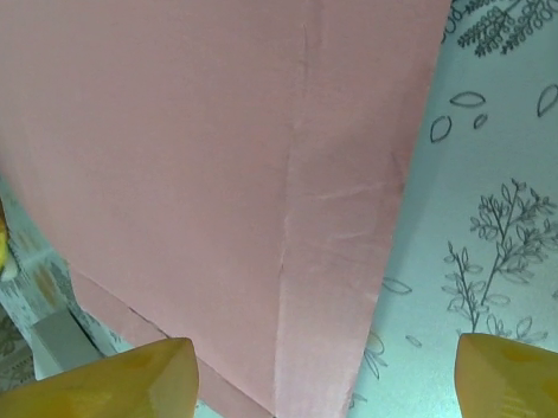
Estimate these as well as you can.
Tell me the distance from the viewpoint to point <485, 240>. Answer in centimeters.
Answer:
It's about 9.5 cm away.
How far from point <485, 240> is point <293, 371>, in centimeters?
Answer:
roughly 9.7 cm
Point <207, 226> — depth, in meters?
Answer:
Around 0.157 m.
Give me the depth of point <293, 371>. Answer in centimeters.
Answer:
I'd estimate 16.9 cm.
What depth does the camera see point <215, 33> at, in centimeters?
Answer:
I'd say 11.8 cm.
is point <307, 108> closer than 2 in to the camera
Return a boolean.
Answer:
false
